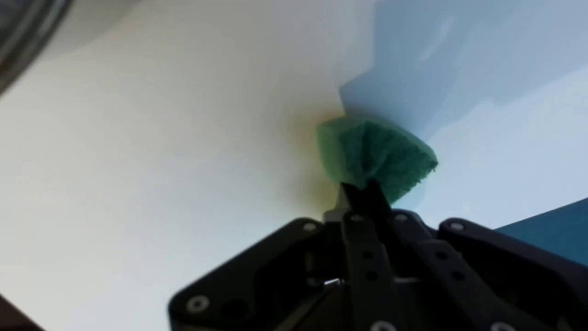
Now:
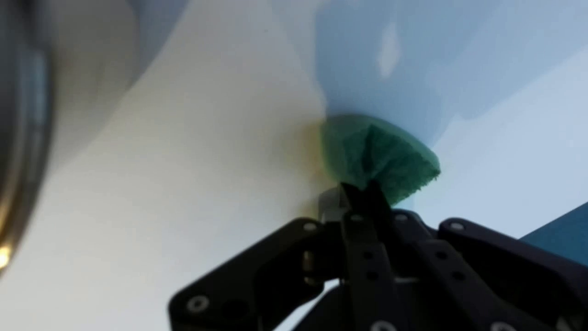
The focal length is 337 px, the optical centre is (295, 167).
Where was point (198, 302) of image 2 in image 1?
on the gripper
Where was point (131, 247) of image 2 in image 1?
[116, 161]
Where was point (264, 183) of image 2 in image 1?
[259, 124]
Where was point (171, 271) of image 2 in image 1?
[151, 195]
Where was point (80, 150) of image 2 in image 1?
[84, 48]
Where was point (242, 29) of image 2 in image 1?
out of view
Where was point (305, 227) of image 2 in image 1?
on the gripper
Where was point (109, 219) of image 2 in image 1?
[99, 128]
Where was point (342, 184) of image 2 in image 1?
on the gripper
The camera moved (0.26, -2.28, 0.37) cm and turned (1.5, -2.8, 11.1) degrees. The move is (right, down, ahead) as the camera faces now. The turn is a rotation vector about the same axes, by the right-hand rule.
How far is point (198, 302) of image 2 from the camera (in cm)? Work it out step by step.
In image 1: it moves with the camera, so can't triangulate
Depth by eye ≈ 8.6 cm
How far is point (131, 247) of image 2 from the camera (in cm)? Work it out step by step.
In image 1: (116, 161)
Lens distortion: small
Without the rotation = (116, 161) rotated by (-1.5, 2.8, -11.1) degrees = (139, 202)
Parallax in y = 202 - 247 = -45 px
Pixels from centre = 202 - 167 = 35 px
Depth = (focal length * move down - pixels from centre * move ahead) / parallax = (337 * (-2.28) - 35 * 0.37) / (-45) = (-768.36 - 12.95) / (-45) = -781.31 / (-45) = 17.4 cm
